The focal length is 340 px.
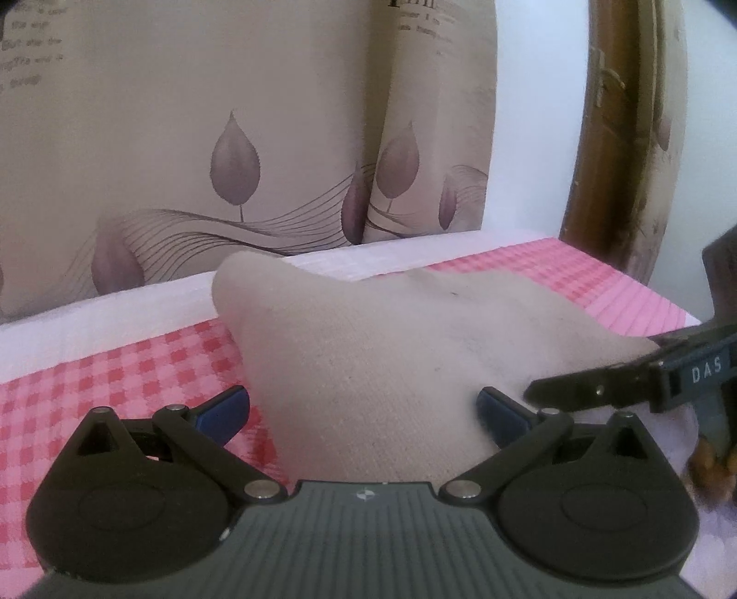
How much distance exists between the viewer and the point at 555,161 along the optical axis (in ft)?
2.048

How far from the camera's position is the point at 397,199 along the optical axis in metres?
0.401

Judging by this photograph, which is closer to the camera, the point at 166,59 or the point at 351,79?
the point at 166,59

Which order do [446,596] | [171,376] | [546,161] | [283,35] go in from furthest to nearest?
[546,161] > [283,35] > [171,376] > [446,596]

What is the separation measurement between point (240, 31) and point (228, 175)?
0.493ft

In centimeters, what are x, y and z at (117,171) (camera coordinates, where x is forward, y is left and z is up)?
(23.6, 22.4, 12.0)

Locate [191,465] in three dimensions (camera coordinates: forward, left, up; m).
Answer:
(0.068, 0.041, -0.038)

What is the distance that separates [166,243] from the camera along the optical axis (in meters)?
0.300

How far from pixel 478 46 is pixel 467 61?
3.5 centimetres

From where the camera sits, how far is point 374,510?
0.179 feet

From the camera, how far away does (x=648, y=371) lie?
0.108 metres

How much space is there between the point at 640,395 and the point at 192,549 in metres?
0.165

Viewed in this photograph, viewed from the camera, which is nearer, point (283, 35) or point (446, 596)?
point (446, 596)

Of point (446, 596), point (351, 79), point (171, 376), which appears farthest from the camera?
point (351, 79)

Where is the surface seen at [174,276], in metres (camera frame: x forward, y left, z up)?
(0.319, 0.197, 0.029)

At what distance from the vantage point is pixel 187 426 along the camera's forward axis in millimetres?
81

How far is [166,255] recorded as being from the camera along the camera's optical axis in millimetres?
305

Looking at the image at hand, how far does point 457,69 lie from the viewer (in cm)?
37.0

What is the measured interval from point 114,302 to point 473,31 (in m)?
0.539

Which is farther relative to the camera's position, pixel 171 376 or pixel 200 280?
pixel 200 280

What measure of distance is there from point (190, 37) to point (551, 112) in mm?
646

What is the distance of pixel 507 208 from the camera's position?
594 mm

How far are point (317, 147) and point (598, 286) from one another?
393 mm
